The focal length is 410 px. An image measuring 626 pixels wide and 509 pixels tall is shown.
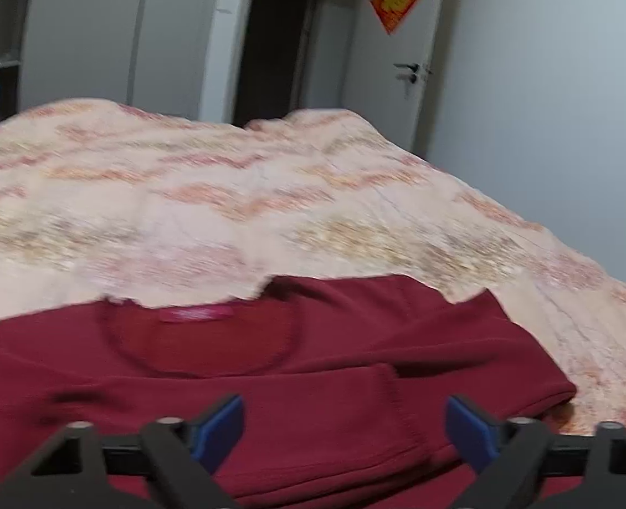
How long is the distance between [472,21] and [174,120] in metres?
1.886

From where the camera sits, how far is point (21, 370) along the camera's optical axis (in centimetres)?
22.4

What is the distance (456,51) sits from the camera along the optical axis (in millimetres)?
2289

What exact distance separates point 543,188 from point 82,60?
2.823 meters

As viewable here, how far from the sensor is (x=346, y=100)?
9.447 ft

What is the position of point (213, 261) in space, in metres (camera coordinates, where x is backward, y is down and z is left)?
(-0.430, 0.006, 0.106)

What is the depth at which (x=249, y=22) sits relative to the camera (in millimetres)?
3798

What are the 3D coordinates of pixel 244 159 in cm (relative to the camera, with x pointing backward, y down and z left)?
(-92.0, -21.8, 15.7)

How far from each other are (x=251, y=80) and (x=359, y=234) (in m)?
4.031

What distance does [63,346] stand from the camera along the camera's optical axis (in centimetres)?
26.1

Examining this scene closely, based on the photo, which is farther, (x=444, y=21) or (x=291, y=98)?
(x=291, y=98)

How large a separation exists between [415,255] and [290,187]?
0.283 m

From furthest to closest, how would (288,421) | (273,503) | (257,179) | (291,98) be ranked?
1. (291,98)
2. (257,179)
3. (288,421)
4. (273,503)

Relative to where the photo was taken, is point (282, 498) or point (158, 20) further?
point (158, 20)

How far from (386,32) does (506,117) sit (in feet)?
3.182

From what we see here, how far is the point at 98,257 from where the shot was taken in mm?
412

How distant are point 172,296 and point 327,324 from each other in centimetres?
14.3

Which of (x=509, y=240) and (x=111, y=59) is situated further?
(x=111, y=59)

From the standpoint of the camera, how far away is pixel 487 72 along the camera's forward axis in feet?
6.787

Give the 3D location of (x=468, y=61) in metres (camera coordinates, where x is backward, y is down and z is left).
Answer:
(-2.198, -1.202, -0.913)

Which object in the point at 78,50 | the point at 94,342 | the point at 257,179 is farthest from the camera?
the point at 78,50

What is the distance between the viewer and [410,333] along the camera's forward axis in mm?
315

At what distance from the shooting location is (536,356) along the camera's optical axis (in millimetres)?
288
